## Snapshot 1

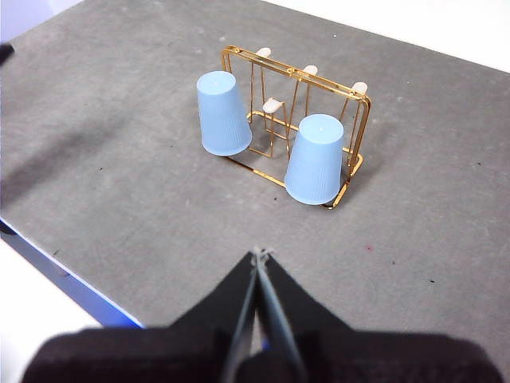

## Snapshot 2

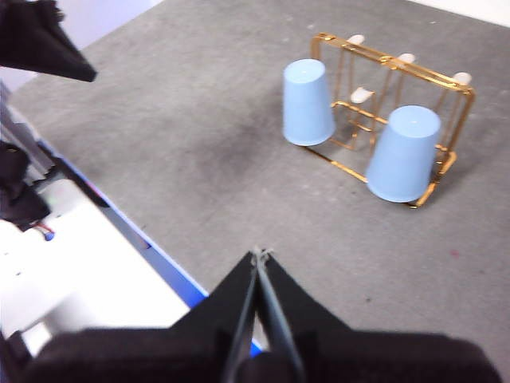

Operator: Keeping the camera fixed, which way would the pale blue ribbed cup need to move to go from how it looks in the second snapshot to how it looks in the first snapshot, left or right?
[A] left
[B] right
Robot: A
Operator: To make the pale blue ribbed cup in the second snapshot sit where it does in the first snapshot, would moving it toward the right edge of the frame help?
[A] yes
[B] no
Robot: B
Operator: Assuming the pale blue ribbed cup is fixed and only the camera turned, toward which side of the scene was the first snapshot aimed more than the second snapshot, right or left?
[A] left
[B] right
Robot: B
